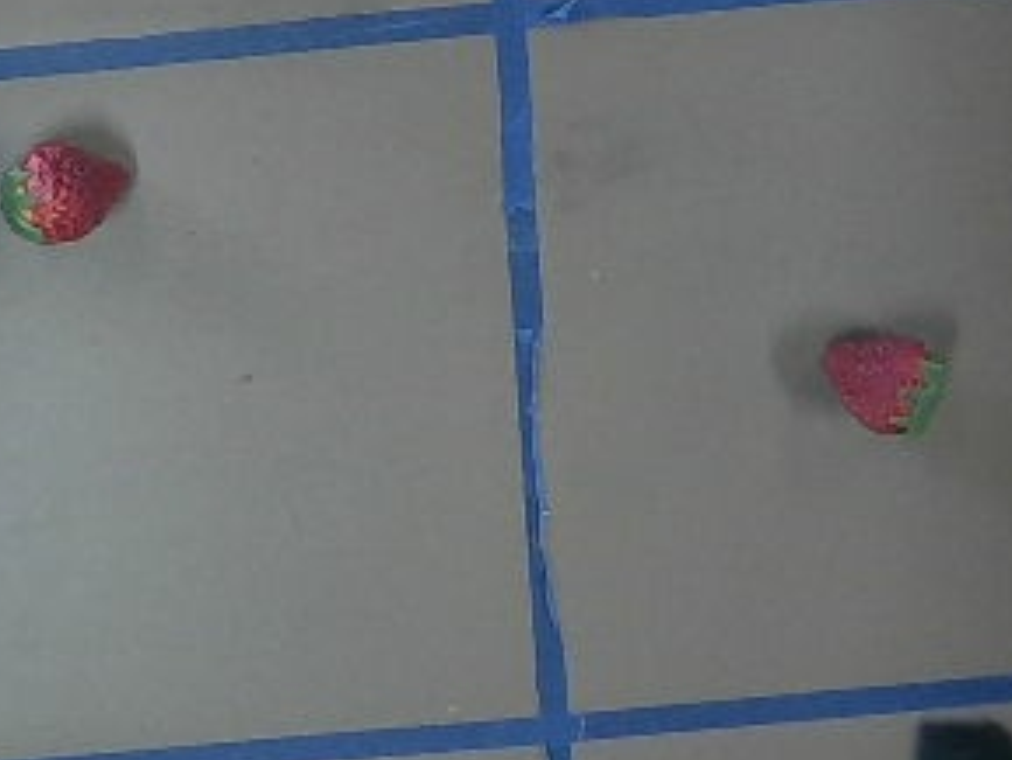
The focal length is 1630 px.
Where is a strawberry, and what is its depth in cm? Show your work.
Position in the image: (891, 380)
Endpoints: (878, 432), (889, 335)
Size in the image = √((889 - 878)² + (432 - 335)²) = 98 px
True size ≈ 3.1 cm
Distance from the camera = focal length × true size / size in the image = 1630 × 3.1 / 98 = 51.6 cm
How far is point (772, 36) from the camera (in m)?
0.512
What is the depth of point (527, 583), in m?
0.536
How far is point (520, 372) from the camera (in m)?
0.526
